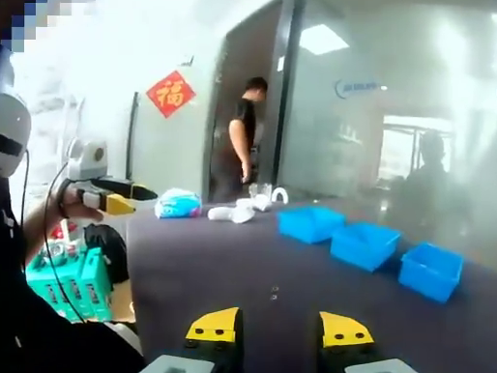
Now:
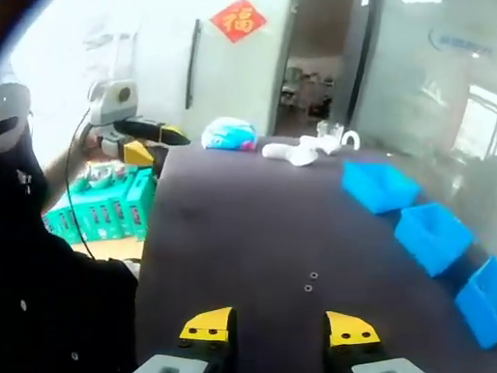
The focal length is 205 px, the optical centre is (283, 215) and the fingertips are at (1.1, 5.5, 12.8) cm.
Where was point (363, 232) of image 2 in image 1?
[304, 257]
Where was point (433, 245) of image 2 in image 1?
[367, 250]
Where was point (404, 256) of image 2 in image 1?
[344, 266]
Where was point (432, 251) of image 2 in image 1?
[367, 255]
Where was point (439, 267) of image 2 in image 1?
[376, 263]
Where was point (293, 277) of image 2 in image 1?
[259, 294]
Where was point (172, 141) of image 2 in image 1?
[142, 197]
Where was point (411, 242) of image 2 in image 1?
[346, 253]
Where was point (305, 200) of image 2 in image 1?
[252, 245]
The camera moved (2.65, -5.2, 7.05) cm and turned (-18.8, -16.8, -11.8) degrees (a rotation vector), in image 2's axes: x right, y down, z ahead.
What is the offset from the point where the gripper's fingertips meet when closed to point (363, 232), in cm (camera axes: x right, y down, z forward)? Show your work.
Same point in image 1: (304, 257)
Lens distortion: small
Without the rotation = (304, 257) rotated by (18.8, 16.8, 11.8) degrees = (365, 200)
Disparity in y = 200 − 232 = -32 px
Pixels from centre = 200 − 215 = -15 px
Depth = (focal length × move down − pixels from centre × move ahead) ÷ disparity = (205 × (-5.2) − (-15) × 7.05) ÷ (-32) = (-1066 − (-105.75)) ÷ (-32) = -960.25 ÷ (-32) = 30.0 cm
Right of the camera ≈ 12.3 cm
Down from the camera ≈ 2.7 cm
From the fingertips = (right, down, depth) − fingertips = (12.3, 2.7, 30.0) − (1.1, 5.5, 12.8) = (11.2, -2.8, 17.2) cm
Is that point where the fingertips would close? no
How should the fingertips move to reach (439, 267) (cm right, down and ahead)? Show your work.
Same point in image 1: (376, 263)
Lens distortion: too large to triangulate
Depth by eye ≈ 23.5 cm
Right of the camera ≈ 23.4 cm
Down from the camera ≈ 7.8 cm
From the fingertips = (right, down, depth) − fingertips = (23.4, 7.8, 23.5) − (1.1, 5.5, 12.8) = (22.3, 2.3, 10.7) cm
Is that point where the fingertips would close? no
